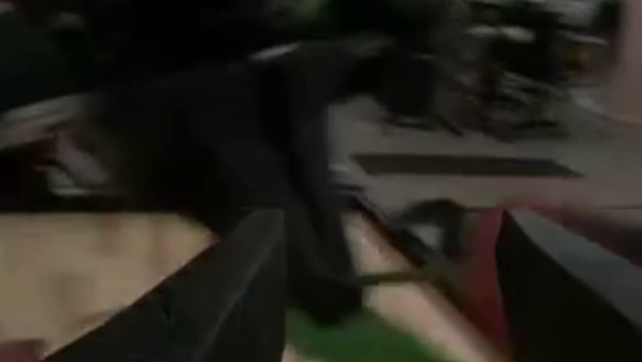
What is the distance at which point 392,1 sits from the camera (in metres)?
0.239

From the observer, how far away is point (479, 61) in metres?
4.852

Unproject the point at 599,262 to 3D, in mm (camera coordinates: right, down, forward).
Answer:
(34, 10, 85)

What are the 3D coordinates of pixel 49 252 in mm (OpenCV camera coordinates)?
(-239, 62, 614)

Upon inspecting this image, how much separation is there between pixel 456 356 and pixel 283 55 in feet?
1.191

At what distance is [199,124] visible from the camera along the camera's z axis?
188 mm

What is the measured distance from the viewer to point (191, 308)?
0.240ft

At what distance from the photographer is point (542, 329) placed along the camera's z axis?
0.090 meters

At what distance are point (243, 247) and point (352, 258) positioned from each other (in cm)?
12.2

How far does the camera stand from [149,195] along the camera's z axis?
0.195 metres

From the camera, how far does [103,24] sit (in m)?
0.192

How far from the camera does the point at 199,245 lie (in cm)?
66.7

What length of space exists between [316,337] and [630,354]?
13.7cm

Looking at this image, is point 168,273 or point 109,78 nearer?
point 109,78

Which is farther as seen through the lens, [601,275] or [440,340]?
[440,340]

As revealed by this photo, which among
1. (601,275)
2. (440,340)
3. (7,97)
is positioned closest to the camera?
(601,275)

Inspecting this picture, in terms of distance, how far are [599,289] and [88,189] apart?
2.277 feet

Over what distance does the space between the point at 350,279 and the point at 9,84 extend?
0.350 feet

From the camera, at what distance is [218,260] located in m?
0.087

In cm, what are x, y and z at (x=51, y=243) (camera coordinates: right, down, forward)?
(-24.4, 5.6, 63.2)

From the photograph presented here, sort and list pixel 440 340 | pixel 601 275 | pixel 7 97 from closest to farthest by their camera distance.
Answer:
pixel 601 275 → pixel 7 97 → pixel 440 340
